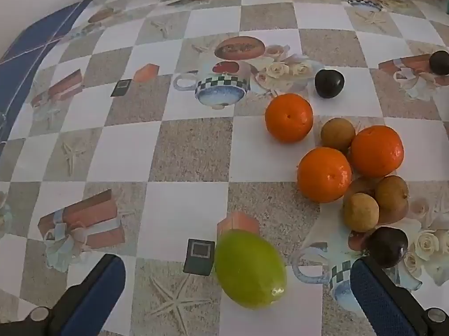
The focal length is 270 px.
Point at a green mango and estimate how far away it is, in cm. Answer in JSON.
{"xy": [250, 270], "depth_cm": 14.6}
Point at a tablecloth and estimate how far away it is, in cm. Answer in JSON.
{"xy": [187, 149], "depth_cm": 22.2}
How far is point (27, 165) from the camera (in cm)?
24.7
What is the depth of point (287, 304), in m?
0.160
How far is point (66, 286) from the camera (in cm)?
18.3
